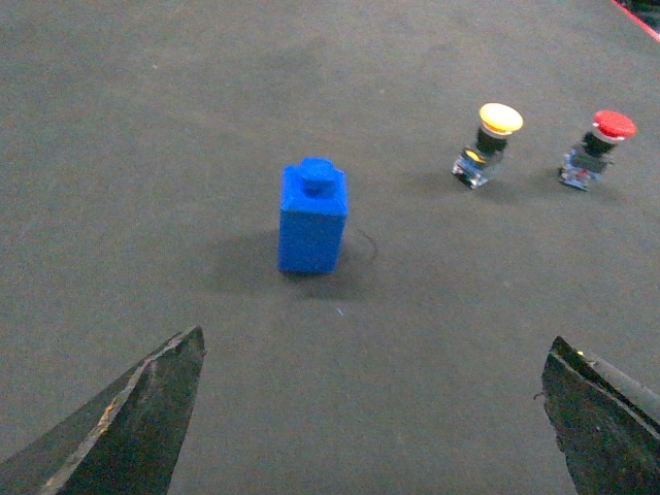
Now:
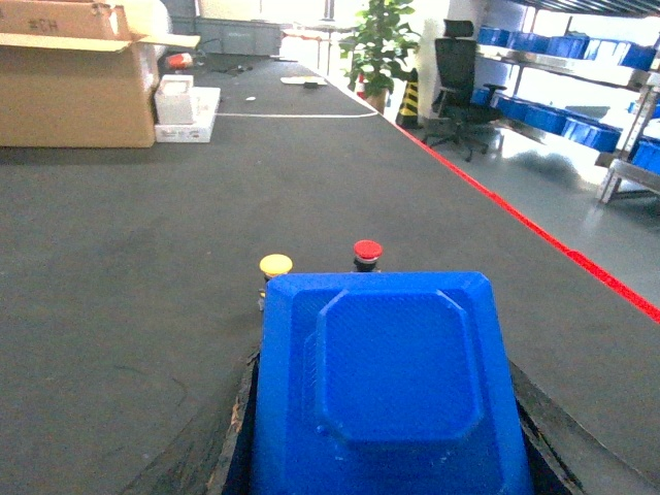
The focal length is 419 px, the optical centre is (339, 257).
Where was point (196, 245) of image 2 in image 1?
[364, 80]
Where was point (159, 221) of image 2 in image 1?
[318, 42]
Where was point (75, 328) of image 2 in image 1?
[242, 146]
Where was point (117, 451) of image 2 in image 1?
[306, 298]
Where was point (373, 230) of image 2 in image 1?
[576, 106]
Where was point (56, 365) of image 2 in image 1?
[226, 183]
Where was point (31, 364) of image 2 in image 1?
[200, 176]
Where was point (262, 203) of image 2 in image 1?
[435, 46]
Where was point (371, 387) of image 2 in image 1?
moved
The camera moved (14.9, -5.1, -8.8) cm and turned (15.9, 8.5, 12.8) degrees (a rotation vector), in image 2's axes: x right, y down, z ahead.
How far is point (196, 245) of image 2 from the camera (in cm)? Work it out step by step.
Same point in image 1: (364, 80)
Lens distortion: small
Corrected for the turn = (364, 80) rotated by (-15.9, -8.5, -12.8) degrees = (277, 210)
Parallax in x = 277 − 196 = 81 px
Pixels from centre = 277 − 339 = -62 px
Depth = (focal length × move right − pixels from centre × move ahead) ÷ parallax = (419 × 14.9 − (-62) × (-8.8)) ÷ 81 = (6243.1 − 545.6) ÷ 81 = 5697.5 ÷ 81 = 70.3 cm
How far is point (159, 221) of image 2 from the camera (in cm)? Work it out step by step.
Same point in image 1: (318, 42)
Lens distortion: small
Corrected for the turn = (318, 42) rotated by (-15.9, -8.5, -12.8) degrees = (228, 185)
Parallax in x = 228 − 159 = 69 px
Pixels from centre = 228 − 339 = -111 px
Depth = (focal length × move right − pixels from centre × move ahead) ÷ parallax = (419 × 14.9 − (-111) × (-8.8)) ÷ 69 = (6243.1 − 976.8) ÷ 69 = 5266.3 ÷ 69 = 76.3 cm
